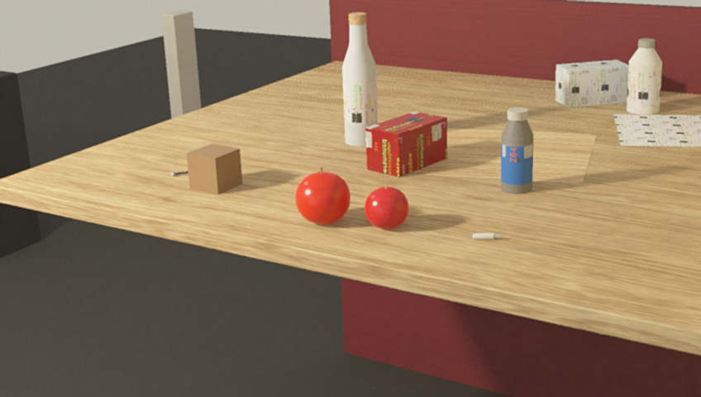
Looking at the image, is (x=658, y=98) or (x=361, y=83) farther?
(x=658, y=98)

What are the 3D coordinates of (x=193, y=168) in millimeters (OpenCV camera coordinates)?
(-250, -48, 1654)

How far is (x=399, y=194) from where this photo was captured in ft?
4.757

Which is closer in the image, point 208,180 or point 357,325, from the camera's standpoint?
point 208,180

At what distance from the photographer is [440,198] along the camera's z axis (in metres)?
1.586

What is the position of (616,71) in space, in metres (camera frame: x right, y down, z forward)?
(0.525, -0.250, 2.060)

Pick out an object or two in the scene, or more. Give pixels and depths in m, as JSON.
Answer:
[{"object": "block", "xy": [214, 169], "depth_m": 1.628}]

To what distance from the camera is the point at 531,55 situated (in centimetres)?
229.9

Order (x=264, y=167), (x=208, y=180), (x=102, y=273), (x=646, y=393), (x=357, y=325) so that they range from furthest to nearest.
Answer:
(x=102, y=273)
(x=357, y=325)
(x=646, y=393)
(x=264, y=167)
(x=208, y=180)

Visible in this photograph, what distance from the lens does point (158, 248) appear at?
363.8 centimetres

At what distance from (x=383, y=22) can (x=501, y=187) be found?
38.16 inches

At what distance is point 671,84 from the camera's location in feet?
7.059

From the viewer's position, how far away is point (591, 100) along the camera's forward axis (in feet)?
6.790

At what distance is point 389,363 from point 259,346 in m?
0.380

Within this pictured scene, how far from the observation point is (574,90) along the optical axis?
2056 mm

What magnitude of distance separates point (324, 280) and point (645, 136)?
5.343ft

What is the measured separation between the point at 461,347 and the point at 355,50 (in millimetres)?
1067

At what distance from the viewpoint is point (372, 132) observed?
1.701 metres
